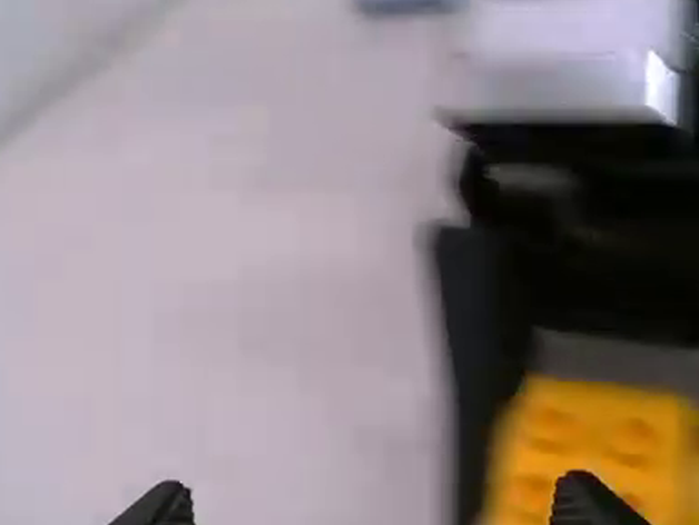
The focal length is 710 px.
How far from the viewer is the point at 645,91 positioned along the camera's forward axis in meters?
0.114

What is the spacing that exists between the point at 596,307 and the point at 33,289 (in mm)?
269

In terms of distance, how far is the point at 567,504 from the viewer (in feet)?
0.281

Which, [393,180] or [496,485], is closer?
[496,485]

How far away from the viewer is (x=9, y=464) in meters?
0.264

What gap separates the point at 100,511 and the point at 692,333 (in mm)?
194

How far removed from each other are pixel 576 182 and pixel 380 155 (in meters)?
0.189

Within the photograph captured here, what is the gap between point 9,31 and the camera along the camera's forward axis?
0.524m

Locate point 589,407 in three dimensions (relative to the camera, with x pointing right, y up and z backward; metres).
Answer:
(0.058, -0.035, -0.169)

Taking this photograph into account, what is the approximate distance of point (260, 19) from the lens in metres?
0.558

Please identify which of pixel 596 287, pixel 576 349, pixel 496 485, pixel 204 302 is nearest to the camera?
pixel 496 485

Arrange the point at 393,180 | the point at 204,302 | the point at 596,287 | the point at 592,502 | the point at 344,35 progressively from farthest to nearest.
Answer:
the point at 344,35 → the point at 393,180 → the point at 204,302 → the point at 596,287 → the point at 592,502

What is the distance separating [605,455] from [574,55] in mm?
90

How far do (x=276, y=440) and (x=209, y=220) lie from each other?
0.148 meters

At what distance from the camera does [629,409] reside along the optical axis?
165mm

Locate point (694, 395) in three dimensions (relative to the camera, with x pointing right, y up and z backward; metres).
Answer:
(0.103, -0.040, -0.208)

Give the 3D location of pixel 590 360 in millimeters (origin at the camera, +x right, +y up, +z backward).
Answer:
(79, -32, -228)

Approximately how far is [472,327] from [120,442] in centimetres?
14.7

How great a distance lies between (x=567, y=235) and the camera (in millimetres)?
181

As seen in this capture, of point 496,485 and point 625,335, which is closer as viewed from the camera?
point 496,485

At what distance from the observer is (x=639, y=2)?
0.115 meters

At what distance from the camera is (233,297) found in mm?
303

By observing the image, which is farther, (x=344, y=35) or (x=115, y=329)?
(x=344, y=35)
